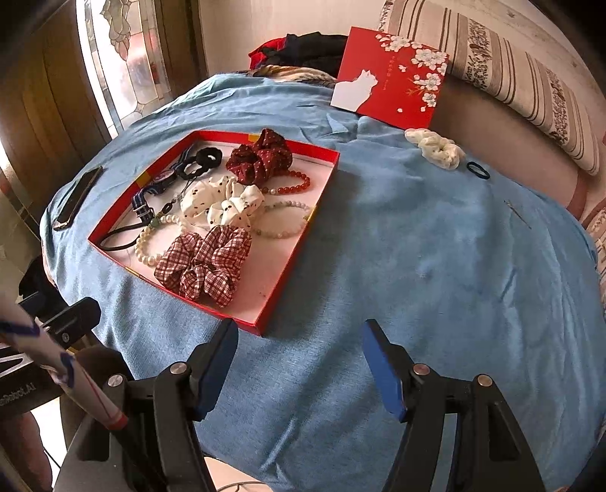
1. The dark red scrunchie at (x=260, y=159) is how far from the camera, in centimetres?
27.8 cm.
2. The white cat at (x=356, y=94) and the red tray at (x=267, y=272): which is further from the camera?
The white cat.
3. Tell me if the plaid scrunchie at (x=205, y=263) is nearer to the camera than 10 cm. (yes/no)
No.
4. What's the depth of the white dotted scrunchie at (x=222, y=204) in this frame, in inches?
8.8 in.
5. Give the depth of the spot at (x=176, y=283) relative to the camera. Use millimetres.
189 mm.
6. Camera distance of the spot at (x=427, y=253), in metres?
0.245 m.
